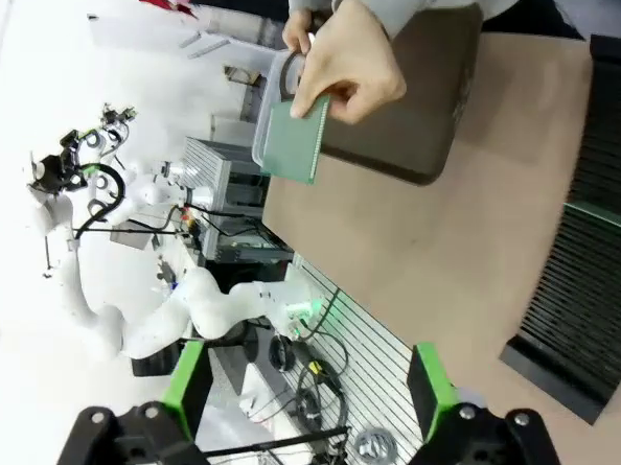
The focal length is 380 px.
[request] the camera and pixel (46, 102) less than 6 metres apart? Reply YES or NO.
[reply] YES
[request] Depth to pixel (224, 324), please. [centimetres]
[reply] 99.6 centimetres
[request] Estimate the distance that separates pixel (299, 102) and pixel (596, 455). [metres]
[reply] 0.593 metres
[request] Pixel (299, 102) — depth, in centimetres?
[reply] 33.7 centimetres
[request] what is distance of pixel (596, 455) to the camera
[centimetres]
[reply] 33.8 centimetres
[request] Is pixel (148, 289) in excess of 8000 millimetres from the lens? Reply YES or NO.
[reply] NO
